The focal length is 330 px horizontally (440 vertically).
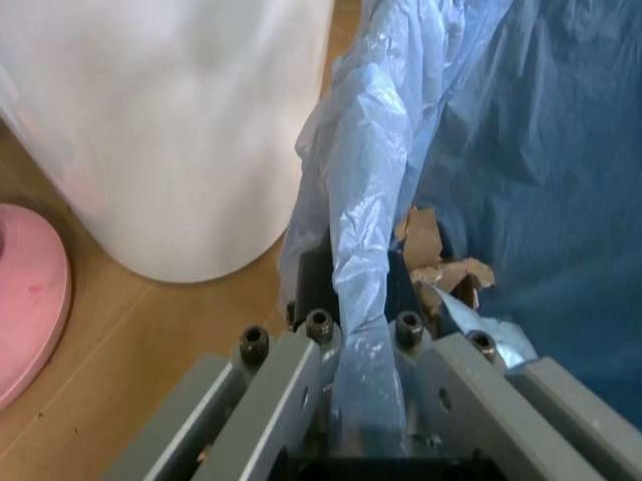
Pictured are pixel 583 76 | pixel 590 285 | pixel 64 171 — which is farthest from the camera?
pixel 64 171

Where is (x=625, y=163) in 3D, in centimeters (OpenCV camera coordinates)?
(17.1, -3.3, 18.1)

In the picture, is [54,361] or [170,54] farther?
[54,361]

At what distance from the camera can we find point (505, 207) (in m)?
0.227

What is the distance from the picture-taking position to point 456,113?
0.671ft

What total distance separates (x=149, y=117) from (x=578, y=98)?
284mm

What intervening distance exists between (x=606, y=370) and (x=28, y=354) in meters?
0.555

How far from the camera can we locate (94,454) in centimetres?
36.4

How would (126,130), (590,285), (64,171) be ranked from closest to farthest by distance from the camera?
(590,285) → (126,130) → (64,171)

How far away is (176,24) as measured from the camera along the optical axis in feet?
0.680

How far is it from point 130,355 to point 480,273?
15.83 inches

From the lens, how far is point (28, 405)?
0.373m

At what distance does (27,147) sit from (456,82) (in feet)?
1.270

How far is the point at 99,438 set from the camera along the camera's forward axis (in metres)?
0.370

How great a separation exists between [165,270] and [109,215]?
88 millimetres

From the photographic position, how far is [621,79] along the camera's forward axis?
0.168 meters

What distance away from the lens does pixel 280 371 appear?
0.079m

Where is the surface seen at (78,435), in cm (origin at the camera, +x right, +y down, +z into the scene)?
(-27.4, 16.5, 36.8)

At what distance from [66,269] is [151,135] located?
9.96 inches

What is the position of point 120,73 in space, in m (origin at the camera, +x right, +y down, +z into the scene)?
(-0.135, -0.086, 0.221)

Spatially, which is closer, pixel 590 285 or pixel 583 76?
pixel 583 76

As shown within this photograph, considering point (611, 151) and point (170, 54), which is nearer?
point (611, 151)

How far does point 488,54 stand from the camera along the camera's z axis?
18.2 cm
